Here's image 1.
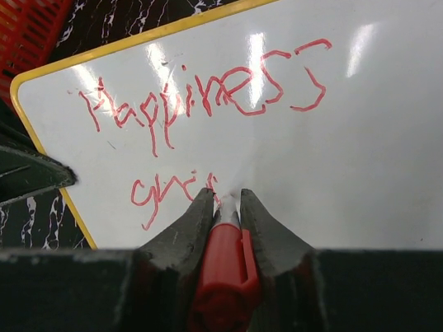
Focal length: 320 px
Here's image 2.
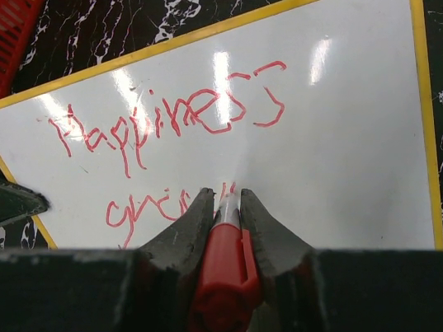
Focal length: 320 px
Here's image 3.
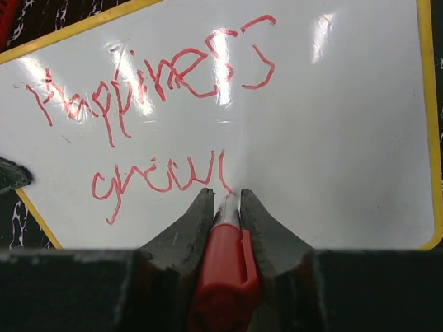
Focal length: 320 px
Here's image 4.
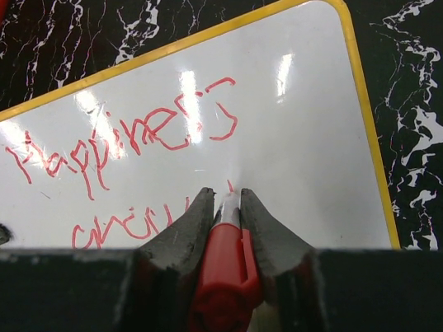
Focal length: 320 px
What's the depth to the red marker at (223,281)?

about 66 mm

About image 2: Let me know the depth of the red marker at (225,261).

about 76 mm

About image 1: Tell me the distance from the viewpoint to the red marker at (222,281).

about 65 mm

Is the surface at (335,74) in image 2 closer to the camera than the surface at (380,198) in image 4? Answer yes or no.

yes

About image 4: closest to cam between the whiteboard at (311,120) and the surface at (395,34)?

the whiteboard at (311,120)

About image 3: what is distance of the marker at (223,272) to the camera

about 67 mm

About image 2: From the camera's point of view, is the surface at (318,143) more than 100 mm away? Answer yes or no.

yes

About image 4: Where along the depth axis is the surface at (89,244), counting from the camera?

about 254 mm

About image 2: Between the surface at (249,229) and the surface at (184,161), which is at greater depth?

the surface at (184,161)

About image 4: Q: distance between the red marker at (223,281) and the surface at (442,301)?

about 43 mm

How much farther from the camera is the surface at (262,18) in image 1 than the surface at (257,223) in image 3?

71 mm

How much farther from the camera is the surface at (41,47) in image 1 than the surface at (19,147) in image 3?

253 mm

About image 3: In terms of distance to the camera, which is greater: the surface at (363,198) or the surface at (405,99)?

the surface at (363,198)

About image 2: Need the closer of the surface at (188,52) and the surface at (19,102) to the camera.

the surface at (188,52)

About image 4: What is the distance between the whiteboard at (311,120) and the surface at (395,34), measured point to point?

about 193 mm

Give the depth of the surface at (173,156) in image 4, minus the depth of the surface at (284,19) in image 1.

50 mm

